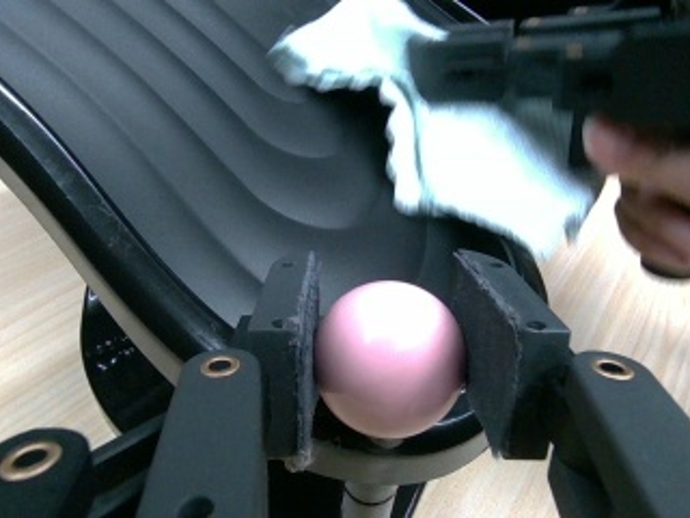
What distance separates the spot at x=518, y=396 from the spot at x=529, y=344 in cm? Answer in JSON. -> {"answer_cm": 0.9}
Camera distance of the spot at x=492, y=240 in cm? Answer in JSON. -> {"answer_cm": 18.0}
Report the depth value at the spot at x=529, y=344. Report lengths in cm. Answer in JSON. -> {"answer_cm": 7.0}
Camera distance of the spot at x=613, y=484 in cm? Answer in JSON. -> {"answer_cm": 5.3}
Which one's further back, the spot at x=95, y=493 or the spot at x=395, y=96? Answer in JSON. -> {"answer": "spot at x=395, y=96"}
